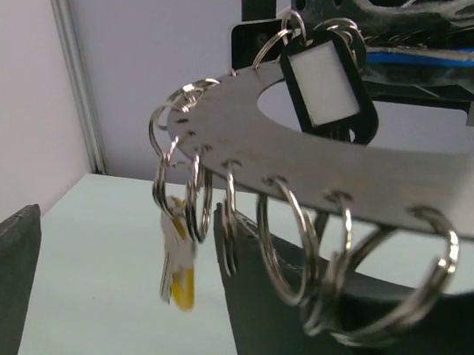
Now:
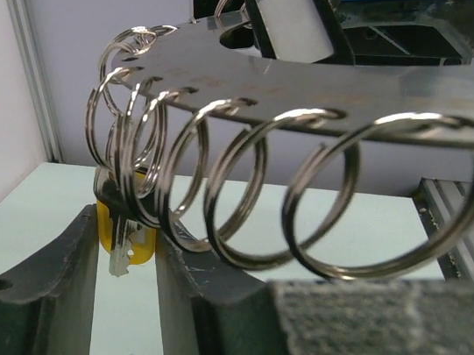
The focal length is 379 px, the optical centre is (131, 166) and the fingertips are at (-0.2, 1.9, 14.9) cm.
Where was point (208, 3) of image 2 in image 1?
[245, 46]
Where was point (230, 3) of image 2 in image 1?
[267, 57]
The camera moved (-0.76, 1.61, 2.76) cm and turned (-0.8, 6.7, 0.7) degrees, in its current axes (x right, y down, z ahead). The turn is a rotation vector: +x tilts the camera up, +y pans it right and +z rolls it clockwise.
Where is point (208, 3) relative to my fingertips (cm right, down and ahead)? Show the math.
Match in image 1: (245, 46)
Lens distortion: small
Corrected for the turn = (245, 46) rotated by (0.8, -6.7, -0.7) degrees = (197, 42)
Shift in y = 42 - 3 = 39 px
Pixels from centre = 42 - 166 = -124 px
Depth = (focal length · move down - pixels from centre · move ahead) / shift = (379 · 1.61 - (-124) · 2.76) / 39 = (610.19 - (-342.24)) / 39 = 952.43 / 39 = 24.4 cm
Right of the camera = (x - centre x) · depth / focal length = (208 - 131) · 24.4 / 379 = 5.0 cm
Down from the camera = (y - centre y) · depth / focal length = (3 - 166) · 24.4 / 379 = -10.5 cm
From the fingertips = (right, down, depth) - fingertips = (5.0, -10.5, 24.4) - (-0.2, 1.9, 14.9) = (5.2, -12.4, 9.5) cm
Between the fingers? no
